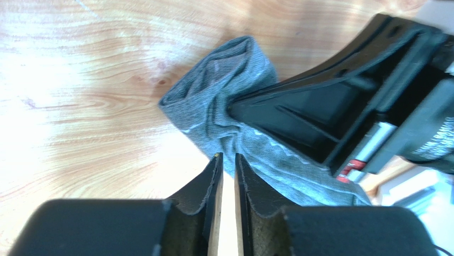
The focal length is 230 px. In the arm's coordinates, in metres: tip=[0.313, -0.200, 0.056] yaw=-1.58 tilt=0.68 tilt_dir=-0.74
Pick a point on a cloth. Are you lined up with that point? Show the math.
Cloth: pixel (235, 71)
Where the gripper would land if lowered vertically: (209, 141)
Error right in the picture ≈ 0.020 m
Error up in the picture ≈ 0.051 m
Picture right, in the arm's axes = (cos(yaw), sin(yaw)) = (cos(-1.58), sin(-1.58)) = (-0.009, -1.000)
Picture up, in the arm's axes = (-sin(yaw), cos(yaw)) = (1.000, -0.009)
Move = error right × picture right + error up × picture up = 0.020 × (-0.009, -1.000) + 0.051 × (1.000, -0.009) = (0.051, -0.020) m
Target = tip + move = (0.313, -0.200) + (0.051, -0.020) = (0.364, -0.220) m
Distance to move = √(0.051² + (-0.020)²) = 0.055 m
Lined up (within 0.02 m)? 0.055 ≥ 0.02, so no
